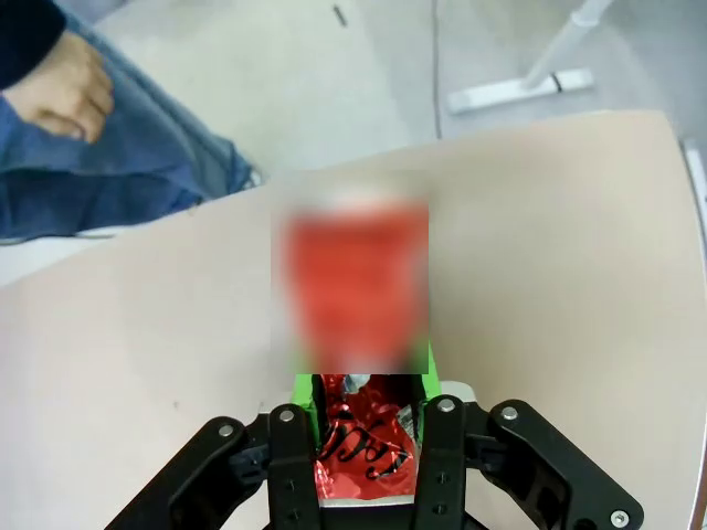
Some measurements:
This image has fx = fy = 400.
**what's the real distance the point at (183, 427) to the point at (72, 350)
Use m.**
0.086 metres

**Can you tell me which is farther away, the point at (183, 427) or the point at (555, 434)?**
the point at (183, 427)

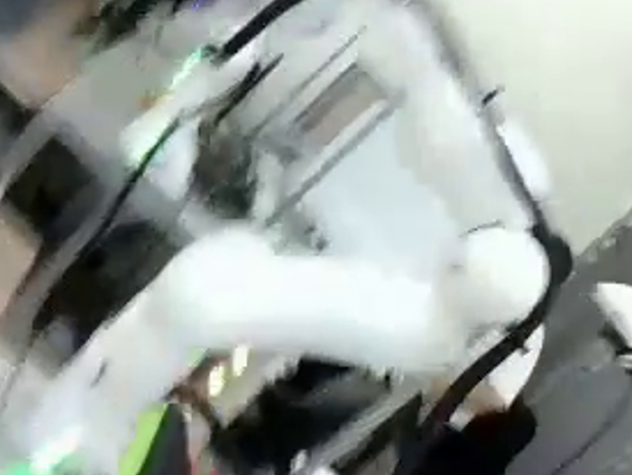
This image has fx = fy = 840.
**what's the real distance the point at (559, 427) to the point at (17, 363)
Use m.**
2.677 metres

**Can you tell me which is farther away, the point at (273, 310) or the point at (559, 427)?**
the point at (559, 427)

